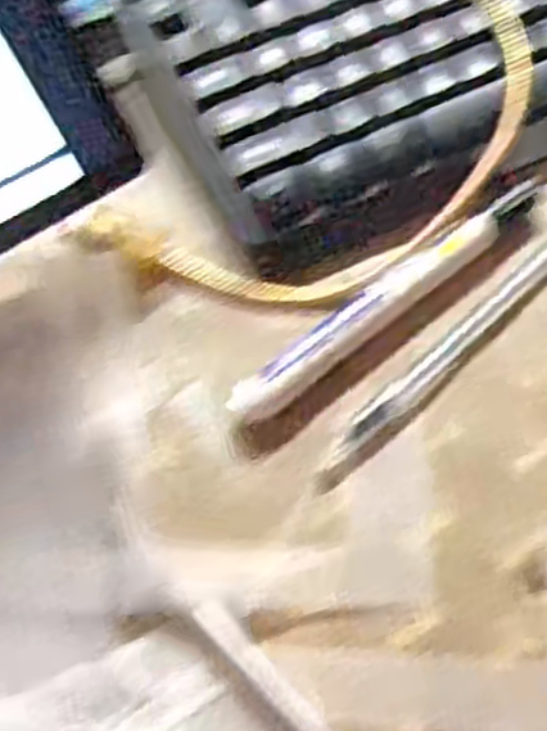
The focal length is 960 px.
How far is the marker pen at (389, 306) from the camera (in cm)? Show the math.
Edges: (232, 418), (538, 189)
True size across the view ≈ 13.9 cm
Size in the image = √((538 - 232)² + (418 - 189)²) = 382 px
Depth = focal length × true size / size in the image = 960 × 13.9 / 382 = 34.9 cm
